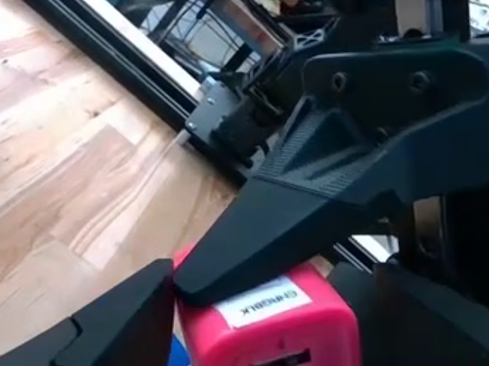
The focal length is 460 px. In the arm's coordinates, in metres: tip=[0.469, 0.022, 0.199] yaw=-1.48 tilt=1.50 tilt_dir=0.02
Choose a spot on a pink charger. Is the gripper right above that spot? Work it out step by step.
Pink charger: pixel (269, 358)
Where the gripper would land: (272, 285)
Gap right in the picture ≈ -0.002 m
Gap up in the picture ≈ -0.026 m
Picture right, in the arm's axes = (cos(yaw), sin(yaw)) = (cos(-1.48), sin(-1.48)) = (0.091, -0.996)
Picture up, in the arm's axes = (-sin(yaw), cos(yaw)) = (0.996, 0.091)
Move = gap right · picture right + gap up · picture up = -0.002 · (0.091, -0.996) + (-0.026) · (0.996, 0.091) = (-0.026, 0.000) m
New position = tip + move = (0.469, 0.022) + (-0.026, 0.000) = (0.443, 0.022) m
Length of the move = √((-0.026)² + 0.000²) = 0.026 m
Lined up (within 0.02 m)? 0.026 ≥ 0.02, so no
